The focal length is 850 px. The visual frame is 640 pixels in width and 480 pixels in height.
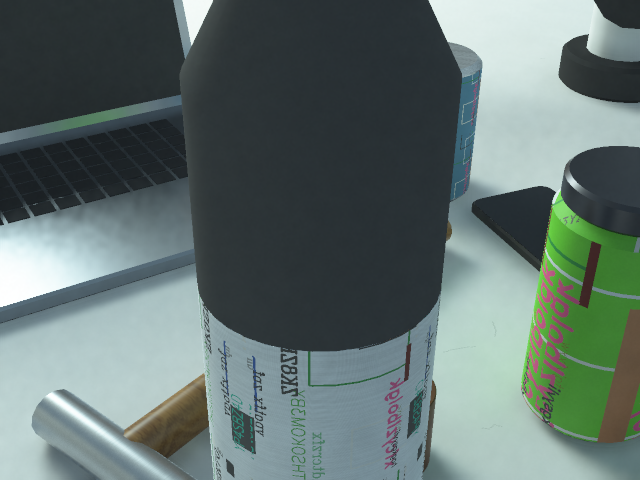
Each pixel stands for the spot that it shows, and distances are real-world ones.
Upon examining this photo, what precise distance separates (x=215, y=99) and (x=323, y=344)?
84 millimetres

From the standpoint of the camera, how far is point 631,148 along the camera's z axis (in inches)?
16.74

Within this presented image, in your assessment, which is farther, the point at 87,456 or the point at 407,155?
the point at 87,456

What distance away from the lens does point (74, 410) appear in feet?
1.415

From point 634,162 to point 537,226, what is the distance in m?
0.211

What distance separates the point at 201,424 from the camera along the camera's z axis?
44.0 cm

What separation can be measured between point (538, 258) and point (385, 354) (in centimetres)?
33.3

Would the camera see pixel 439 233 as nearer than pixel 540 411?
Yes

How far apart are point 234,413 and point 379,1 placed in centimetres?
15.1

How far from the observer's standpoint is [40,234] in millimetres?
601

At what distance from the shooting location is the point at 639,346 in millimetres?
409

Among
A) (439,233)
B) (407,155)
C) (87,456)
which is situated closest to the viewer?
(407,155)

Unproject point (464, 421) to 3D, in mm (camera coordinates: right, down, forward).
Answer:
(79, 99, 463)

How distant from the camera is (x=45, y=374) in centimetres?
49.4

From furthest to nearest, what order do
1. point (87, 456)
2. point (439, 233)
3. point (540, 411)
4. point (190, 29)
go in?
point (190, 29) > point (540, 411) > point (87, 456) > point (439, 233)

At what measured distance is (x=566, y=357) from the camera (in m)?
0.426

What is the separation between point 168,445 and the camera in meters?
0.425

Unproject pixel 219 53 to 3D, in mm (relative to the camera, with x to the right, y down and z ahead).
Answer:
(-28, -53, 241)

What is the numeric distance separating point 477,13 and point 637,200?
75.0 centimetres

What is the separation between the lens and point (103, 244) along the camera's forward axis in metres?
0.590

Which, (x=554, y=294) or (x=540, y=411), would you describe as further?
(x=540, y=411)

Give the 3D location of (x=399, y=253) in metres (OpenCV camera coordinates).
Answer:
(0.024, 0.004, 0.261)

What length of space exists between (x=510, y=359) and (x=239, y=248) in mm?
292
